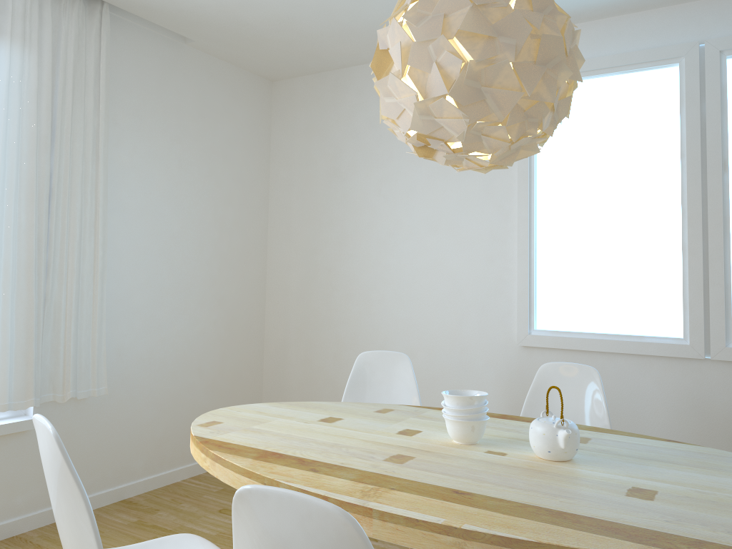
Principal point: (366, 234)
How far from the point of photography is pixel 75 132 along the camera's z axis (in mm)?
3254

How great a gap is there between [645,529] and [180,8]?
324 cm

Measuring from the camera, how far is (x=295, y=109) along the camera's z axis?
457 centimetres

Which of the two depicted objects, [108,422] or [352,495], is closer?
[352,495]

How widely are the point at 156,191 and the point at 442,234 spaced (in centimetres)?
174

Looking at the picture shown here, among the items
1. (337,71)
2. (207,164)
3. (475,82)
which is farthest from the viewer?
(337,71)

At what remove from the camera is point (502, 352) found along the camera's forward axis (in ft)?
11.9

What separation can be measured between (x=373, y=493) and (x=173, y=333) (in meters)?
2.61

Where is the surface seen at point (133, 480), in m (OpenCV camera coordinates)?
(-1.32, 1.39, 3.59)

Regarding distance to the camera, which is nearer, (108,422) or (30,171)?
(30,171)

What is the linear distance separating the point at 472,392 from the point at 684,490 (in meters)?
0.70

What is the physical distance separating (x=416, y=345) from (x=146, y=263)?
1.69m

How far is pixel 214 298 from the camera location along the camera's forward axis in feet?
13.6

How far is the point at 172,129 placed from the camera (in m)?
3.88

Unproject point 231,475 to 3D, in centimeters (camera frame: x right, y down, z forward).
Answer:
(-38, 67, 177)

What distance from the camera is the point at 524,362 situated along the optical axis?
3559 mm

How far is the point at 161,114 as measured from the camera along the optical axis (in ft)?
12.5

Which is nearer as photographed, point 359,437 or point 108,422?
point 359,437

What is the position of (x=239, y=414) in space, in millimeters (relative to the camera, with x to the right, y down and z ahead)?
(-482, 683, 2404)

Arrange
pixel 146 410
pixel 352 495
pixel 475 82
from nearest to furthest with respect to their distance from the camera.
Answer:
pixel 352 495 < pixel 475 82 < pixel 146 410

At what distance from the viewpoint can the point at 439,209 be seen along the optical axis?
3.90m

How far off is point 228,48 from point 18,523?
2.87 m

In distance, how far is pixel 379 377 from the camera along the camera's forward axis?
309 centimetres
